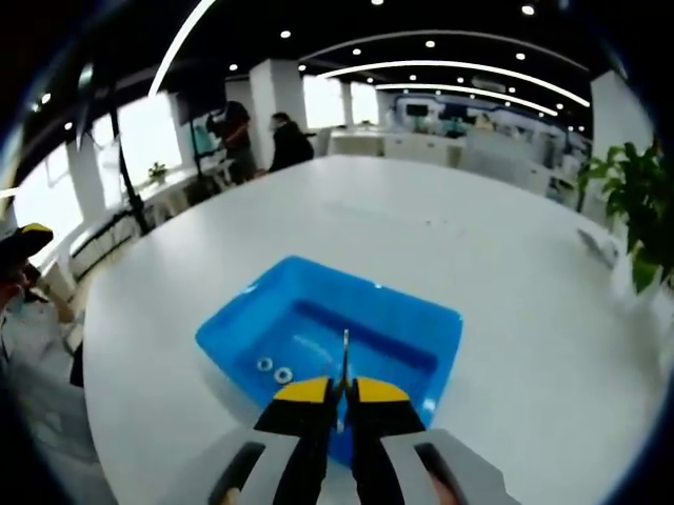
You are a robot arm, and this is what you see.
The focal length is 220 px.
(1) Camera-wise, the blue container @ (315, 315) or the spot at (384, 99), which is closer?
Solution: The blue container @ (315, 315).
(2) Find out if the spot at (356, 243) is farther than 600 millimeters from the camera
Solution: No.
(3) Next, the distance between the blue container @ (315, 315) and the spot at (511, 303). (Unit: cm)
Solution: 22.9 centimeters.
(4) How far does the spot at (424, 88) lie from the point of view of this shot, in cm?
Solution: 392.7 centimeters.
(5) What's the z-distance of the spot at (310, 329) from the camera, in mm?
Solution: 207 millimeters.
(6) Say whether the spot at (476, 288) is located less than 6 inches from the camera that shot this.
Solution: No.
